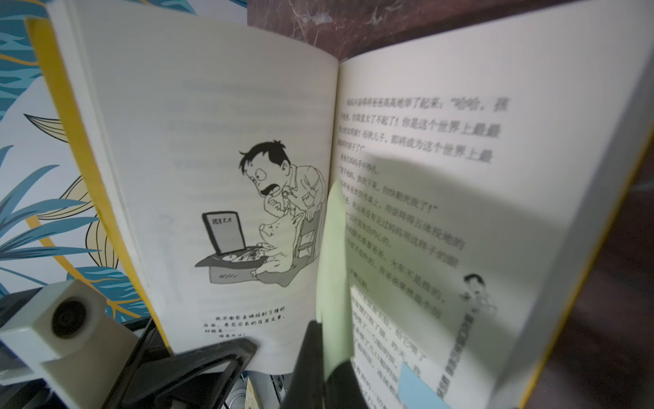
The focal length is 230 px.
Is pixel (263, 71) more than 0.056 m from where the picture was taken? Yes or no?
Yes.

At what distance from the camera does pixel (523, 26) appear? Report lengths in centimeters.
Estimated at 6.3 cm.

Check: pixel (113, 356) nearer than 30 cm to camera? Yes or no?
Yes.

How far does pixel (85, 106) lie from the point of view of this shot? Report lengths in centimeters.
Close to 8.8 cm.

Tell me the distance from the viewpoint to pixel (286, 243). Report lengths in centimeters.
The depth is 14.0 cm.

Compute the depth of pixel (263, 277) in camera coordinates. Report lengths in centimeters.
14.0 cm or so.

